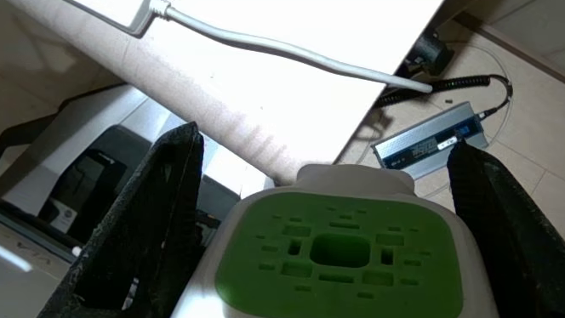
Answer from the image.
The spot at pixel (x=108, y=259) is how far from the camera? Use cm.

About 9.1 cm

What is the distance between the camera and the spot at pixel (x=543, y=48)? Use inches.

About 40.0 in

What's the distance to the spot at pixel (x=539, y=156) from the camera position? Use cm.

About 111.2 cm

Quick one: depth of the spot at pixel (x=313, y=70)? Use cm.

About 41.2 cm

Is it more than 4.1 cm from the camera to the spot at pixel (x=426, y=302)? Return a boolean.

True

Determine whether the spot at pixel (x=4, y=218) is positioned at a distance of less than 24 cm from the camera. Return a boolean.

False

